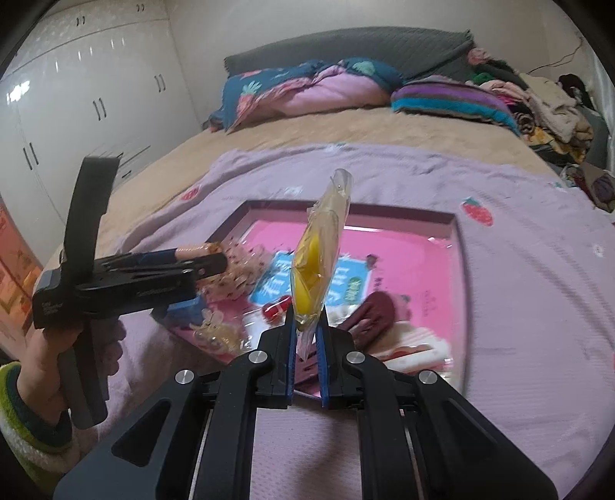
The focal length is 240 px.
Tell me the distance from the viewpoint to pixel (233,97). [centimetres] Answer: 104cm.
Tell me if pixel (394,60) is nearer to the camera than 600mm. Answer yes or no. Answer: No.
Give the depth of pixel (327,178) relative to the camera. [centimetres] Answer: 42cm.
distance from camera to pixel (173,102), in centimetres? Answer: 192cm.
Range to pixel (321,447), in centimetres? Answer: 13cm.
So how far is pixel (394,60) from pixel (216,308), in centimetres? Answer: 193cm.
